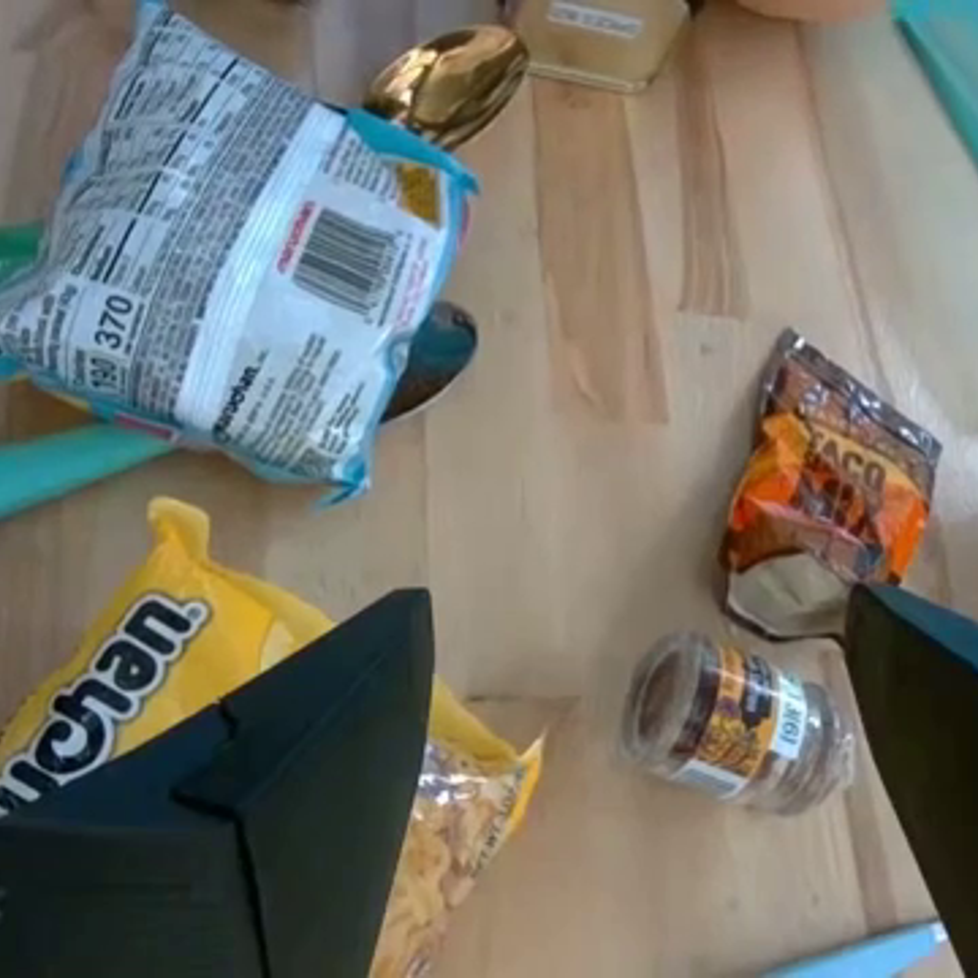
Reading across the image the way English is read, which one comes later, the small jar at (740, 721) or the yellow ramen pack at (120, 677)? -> the small jar
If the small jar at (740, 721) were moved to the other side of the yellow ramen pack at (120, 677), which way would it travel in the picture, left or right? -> left
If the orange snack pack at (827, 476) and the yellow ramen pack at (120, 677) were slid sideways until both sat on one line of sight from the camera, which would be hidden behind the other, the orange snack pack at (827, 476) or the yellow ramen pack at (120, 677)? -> the orange snack pack
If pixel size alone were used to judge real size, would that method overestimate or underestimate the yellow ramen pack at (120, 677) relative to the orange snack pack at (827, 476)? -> overestimate
